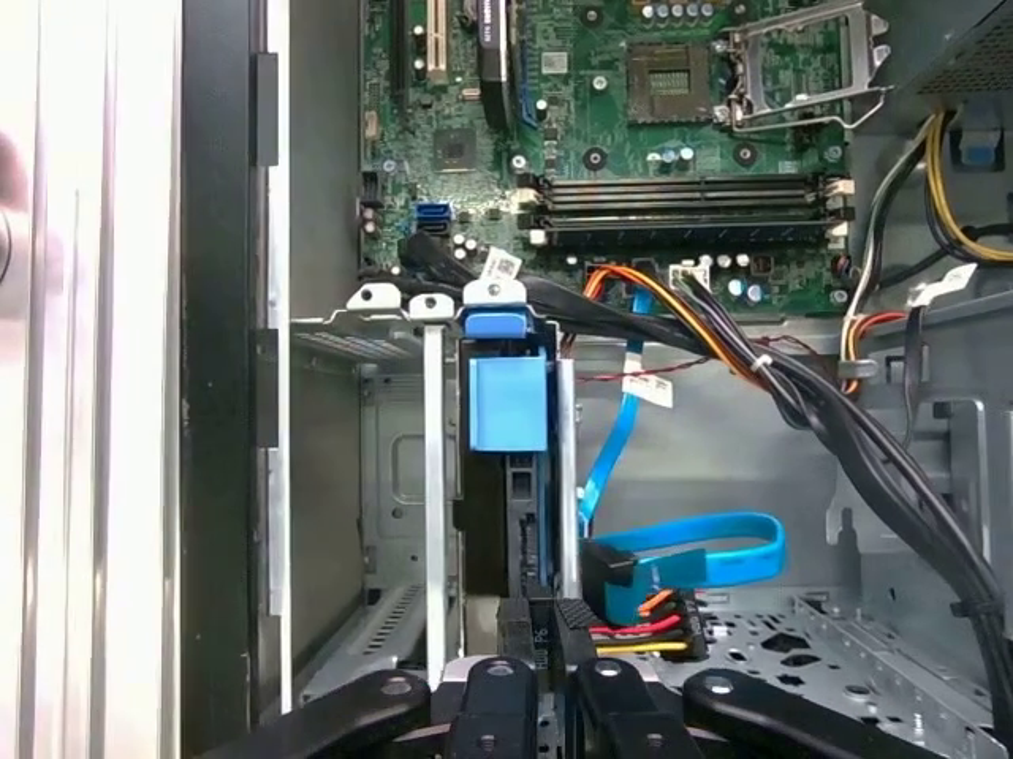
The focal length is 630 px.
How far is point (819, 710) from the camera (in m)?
0.10
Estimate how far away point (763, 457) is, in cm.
32.6
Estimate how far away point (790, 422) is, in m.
0.26
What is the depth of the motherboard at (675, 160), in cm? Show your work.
Physical size ≈ 24.2 cm
Opposite edges: (364, 160), (846, 160)
Apparent size = 846 - 364 = 482 px
Depth = focal length * physical size / apparent size = 630 * 24.2 / 482 = 31.6 cm
